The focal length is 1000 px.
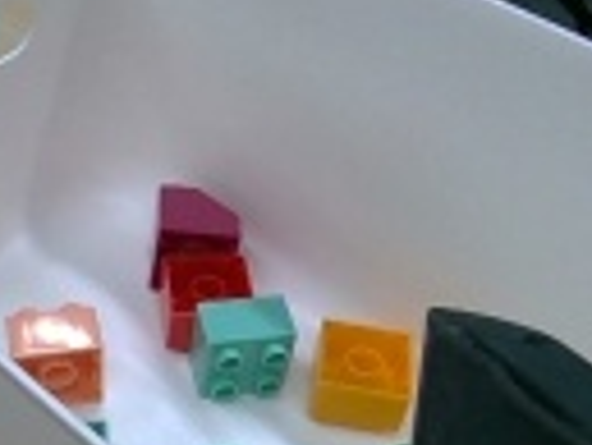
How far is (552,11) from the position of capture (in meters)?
1.90

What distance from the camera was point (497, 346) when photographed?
9.4cm

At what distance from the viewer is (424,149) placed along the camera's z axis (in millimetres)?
338

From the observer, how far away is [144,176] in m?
0.42

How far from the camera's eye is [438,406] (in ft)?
0.33

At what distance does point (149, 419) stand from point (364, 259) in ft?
0.32

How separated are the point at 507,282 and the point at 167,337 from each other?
0.12 metres

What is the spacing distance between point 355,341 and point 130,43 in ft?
0.46

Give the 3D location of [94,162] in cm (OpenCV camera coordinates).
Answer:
(-8.5, -2.6, 41.8)

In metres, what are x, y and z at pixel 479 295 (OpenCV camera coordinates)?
(0.057, 0.025, 0.347)

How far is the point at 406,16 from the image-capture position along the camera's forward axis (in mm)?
322

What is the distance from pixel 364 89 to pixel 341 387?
3.91 inches

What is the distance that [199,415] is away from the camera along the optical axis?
357 mm

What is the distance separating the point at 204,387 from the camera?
357 mm

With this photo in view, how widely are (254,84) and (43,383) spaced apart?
0.13 metres

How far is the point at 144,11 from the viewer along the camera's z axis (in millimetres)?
380

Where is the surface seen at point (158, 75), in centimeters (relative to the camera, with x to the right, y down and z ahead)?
(-5.4, -5.7, 39.2)
